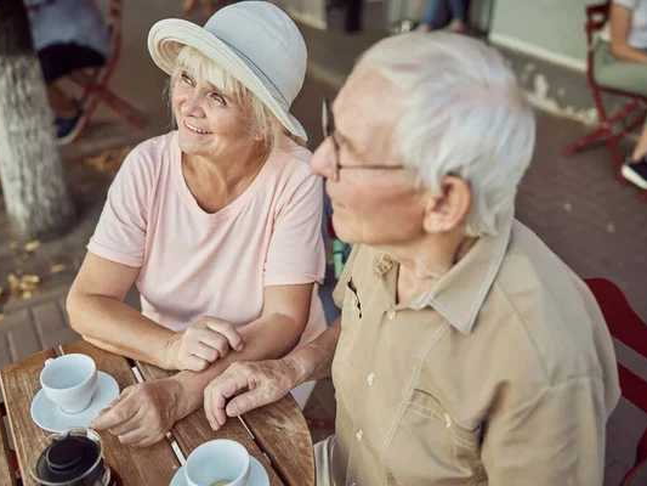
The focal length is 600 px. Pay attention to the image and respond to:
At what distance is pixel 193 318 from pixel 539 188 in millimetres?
3627

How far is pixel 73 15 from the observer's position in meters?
5.27

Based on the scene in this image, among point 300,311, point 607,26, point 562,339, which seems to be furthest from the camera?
point 607,26

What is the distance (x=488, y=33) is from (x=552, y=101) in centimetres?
144

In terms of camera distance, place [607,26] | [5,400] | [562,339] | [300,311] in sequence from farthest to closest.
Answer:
[607,26]
[300,311]
[5,400]
[562,339]

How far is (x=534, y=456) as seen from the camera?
121 cm

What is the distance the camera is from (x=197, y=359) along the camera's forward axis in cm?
170

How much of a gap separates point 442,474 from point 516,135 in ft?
2.54

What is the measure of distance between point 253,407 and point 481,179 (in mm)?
901

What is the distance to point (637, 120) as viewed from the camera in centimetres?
530

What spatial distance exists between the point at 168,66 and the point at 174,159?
35 cm

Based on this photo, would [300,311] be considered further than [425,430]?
Yes

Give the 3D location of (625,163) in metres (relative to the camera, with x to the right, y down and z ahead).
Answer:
(2.50, -0.66, 4.99)

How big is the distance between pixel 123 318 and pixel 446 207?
3.75ft

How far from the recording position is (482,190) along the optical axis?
1.15 meters

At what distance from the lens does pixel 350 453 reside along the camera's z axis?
1.65 metres

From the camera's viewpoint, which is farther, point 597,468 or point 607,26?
point 607,26

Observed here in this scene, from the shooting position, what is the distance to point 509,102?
43.9 inches

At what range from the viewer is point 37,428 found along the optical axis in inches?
62.2

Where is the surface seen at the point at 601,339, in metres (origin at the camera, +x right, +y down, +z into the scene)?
(0.59, 0.21, 1.29)

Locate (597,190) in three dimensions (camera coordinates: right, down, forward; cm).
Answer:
(224, -43, 492)

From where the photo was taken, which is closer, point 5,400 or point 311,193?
point 5,400

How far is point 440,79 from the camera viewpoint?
1104 millimetres
